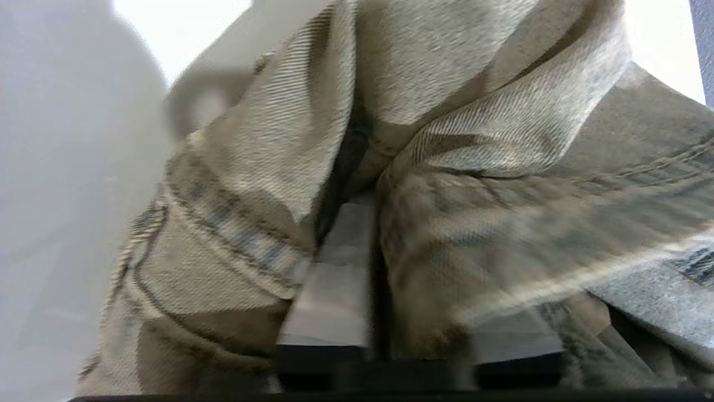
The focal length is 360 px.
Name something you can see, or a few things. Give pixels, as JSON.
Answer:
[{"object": "denim", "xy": [502, 112]}]

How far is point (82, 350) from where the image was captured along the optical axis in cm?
23.8
